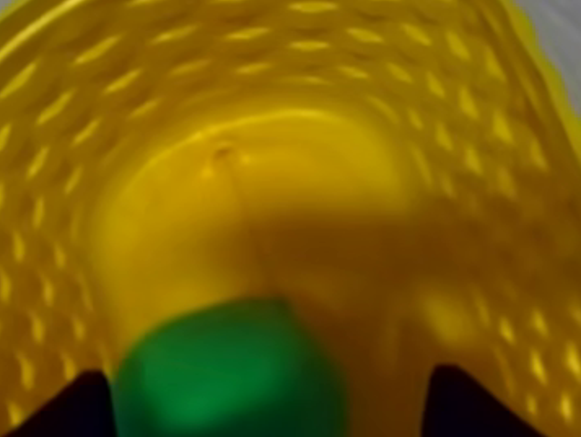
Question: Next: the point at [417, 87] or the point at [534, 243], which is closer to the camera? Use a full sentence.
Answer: Measured from the camera, the closer of the point at [417, 87] and the point at [534, 243] is the point at [534, 243].

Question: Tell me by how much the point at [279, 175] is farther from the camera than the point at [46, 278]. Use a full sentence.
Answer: The range offset of the point at [279, 175] beyond the point at [46, 278] is 3.6 cm.

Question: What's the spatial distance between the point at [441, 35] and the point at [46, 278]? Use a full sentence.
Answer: The point at [441, 35] and the point at [46, 278] are 15.7 cm apart.

